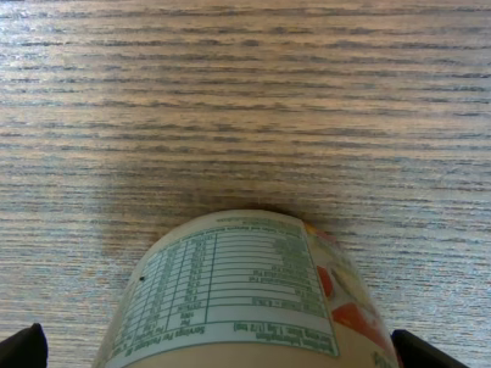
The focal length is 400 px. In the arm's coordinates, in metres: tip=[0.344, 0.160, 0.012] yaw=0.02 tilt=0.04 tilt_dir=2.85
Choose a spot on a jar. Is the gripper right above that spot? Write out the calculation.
Jar: at (238, 314)
Where the gripper would land: (218, 289)
Error right in the picture: about 0.004 m
Error up in the picture: about 0.025 m, ignoring height (the point only appears below the landing spot because of the viewpoint)
Picture right, in the arm's axes = (cos(yaw), sin(yaw)) = (cos(0.02), sin(0.02)) = (1.000, 0.020)
Picture up, in the arm's axes = (-sin(yaw), cos(yaw)) = (-0.020, 1.000)
Move = error right * picture right + error up * picture up = 0.004 * (1.000, 0.020) + 0.025 * (-0.020, 1.000) = (0.004, 0.025) m
New position = tip + move = (0.344, 0.160) + (0.004, 0.025) = (0.348, 0.185) m
Length of the move = sqrt(0.004^2 + 0.025^2) = 0.025 m
Lined up (within 0.02 m)? 0.025 >= 0.02, so no
